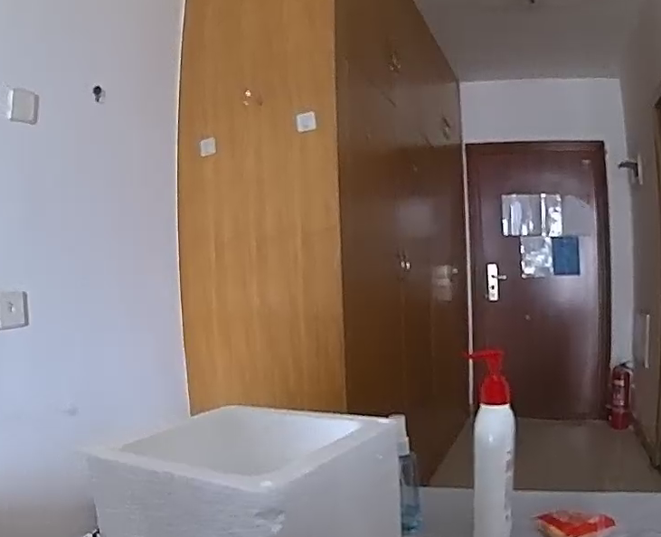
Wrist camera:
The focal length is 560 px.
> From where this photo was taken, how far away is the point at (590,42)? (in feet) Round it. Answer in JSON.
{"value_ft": 10}
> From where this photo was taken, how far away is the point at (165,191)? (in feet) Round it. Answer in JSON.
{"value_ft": 6}
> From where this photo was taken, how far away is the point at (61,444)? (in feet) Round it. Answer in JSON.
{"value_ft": 4}
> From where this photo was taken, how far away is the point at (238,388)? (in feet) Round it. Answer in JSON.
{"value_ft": 6}
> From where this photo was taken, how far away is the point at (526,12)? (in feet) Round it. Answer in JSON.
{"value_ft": 9}
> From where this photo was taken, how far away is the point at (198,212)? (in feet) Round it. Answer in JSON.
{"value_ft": 6}
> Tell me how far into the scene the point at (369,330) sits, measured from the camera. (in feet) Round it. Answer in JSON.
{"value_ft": 6}
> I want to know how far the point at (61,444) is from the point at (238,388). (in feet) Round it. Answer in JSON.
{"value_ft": 2}
